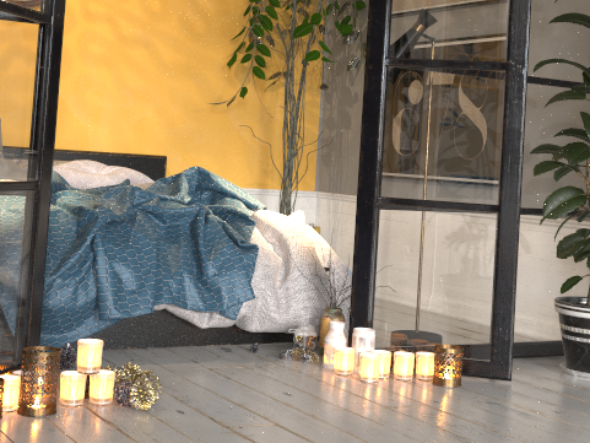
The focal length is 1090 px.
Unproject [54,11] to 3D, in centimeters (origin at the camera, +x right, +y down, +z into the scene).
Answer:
(-81, -70, 360)

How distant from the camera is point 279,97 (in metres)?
7.13

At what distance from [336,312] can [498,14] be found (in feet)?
4.53

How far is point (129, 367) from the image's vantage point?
362 centimetres

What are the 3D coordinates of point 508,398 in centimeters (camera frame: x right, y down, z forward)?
(76, 63, 395)

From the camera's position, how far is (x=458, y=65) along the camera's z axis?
4213 millimetres

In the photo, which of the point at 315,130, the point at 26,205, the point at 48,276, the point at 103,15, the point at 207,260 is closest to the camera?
the point at 26,205

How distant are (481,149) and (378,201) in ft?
1.50

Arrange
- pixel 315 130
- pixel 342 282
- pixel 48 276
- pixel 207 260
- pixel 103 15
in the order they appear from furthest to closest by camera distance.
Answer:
pixel 315 130 → pixel 103 15 → pixel 342 282 → pixel 207 260 → pixel 48 276

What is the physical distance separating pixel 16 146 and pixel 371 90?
58.4 inches

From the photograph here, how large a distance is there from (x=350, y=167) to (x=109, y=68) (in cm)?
165

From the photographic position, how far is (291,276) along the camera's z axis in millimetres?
4646

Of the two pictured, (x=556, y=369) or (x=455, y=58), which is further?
(x=556, y=369)

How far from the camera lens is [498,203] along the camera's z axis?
13.8ft

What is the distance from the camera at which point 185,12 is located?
675cm

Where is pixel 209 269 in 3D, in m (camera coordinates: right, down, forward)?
(-0.35, 0.19, 4.46)

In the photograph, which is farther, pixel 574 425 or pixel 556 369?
pixel 556 369

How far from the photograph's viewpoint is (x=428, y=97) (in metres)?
4.26

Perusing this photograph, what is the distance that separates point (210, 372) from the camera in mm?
4089

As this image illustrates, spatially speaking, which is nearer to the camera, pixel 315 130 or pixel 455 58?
pixel 455 58

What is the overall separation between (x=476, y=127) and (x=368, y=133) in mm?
429

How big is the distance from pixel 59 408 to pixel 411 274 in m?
1.52

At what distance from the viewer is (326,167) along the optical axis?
23.7 ft
